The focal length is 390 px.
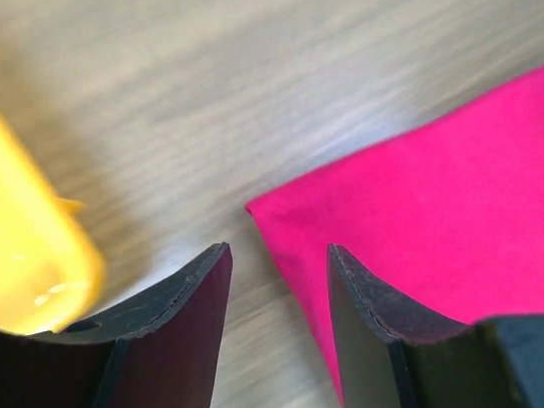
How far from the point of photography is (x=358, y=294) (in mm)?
92

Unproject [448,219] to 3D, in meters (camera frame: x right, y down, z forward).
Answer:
(0.104, 0.009, 0.223)

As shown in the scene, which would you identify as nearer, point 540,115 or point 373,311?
point 373,311

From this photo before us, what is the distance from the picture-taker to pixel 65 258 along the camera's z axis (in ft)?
0.52

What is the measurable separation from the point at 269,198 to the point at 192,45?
101 mm

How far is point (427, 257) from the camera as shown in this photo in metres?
0.22

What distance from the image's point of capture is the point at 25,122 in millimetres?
222

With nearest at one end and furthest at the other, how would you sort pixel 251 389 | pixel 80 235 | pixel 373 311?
pixel 373 311 → pixel 80 235 → pixel 251 389

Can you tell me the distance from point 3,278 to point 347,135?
0.21 m

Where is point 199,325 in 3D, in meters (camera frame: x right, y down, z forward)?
(-0.019, 0.032, 0.104)

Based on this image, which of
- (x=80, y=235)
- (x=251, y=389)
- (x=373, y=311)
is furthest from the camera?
(x=251, y=389)

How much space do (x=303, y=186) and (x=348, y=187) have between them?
26 millimetres

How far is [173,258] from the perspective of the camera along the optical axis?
0.22 m

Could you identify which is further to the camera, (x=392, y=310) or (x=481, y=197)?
(x=481, y=197)

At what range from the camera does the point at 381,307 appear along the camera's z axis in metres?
0.08

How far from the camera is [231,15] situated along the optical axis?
0.23 meters

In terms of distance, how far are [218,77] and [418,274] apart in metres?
0.16

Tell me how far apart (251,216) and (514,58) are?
200mm

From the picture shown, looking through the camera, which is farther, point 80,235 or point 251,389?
point 251,389

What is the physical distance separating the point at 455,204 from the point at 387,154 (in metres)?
0.05

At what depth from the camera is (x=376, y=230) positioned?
0.22 metres

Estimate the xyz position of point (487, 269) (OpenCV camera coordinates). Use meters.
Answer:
(0.128, 0.039, 0.224)

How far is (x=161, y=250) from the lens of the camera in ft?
0.73
